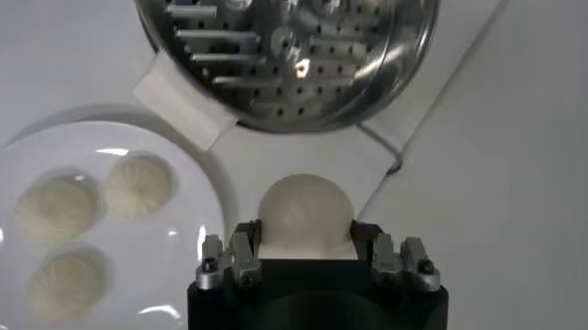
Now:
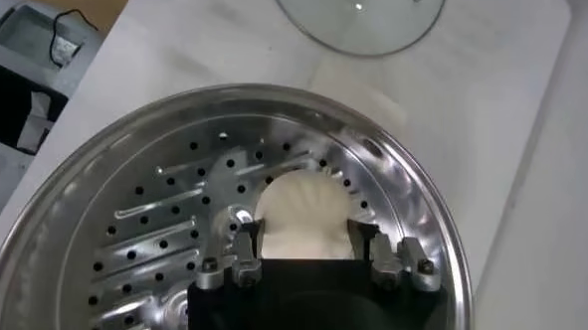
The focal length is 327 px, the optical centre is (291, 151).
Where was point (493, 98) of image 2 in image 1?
[463, 22]
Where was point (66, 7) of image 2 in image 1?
out of view
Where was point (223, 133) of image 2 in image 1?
out of view
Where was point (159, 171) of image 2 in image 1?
out of view
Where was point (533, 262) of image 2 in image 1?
[448, 147]
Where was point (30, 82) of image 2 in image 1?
out of view
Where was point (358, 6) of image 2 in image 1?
out of view
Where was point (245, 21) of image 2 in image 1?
out of view
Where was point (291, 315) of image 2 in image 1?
on the gripper
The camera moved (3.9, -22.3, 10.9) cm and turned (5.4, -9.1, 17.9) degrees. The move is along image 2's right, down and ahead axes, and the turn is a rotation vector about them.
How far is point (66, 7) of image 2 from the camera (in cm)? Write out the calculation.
Same point in image 1: out of view, so can't triangulate
Depth by eye ≈ 109.3 cm
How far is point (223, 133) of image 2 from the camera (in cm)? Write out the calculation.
Same point in image 1: out of view, so can't triangulate
Depth by eye ≈ 27.4 cm
